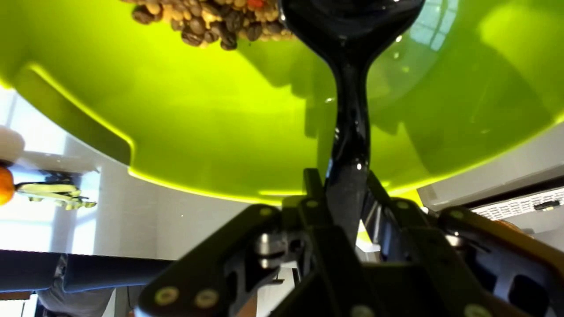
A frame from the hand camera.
the lime-green bowl located at (189, 131) camera distance: 18 cm
3D distance between the black spoon located at (352, 96) and the lime-green bowl located at (189, 131): 9 cm
nearest pick (the surface at (353, 82), the surface at (303, 149)): the surface at (353, 82)
the surface at (500, 302)/the black spoon located at (352, 96) closer to camera: the surface at (500, 302)
camera range to the surface at (154, 81): 17 cm
distant one of the surface at (137, 281), the surface at (487, 239): the surface at (137, 281)
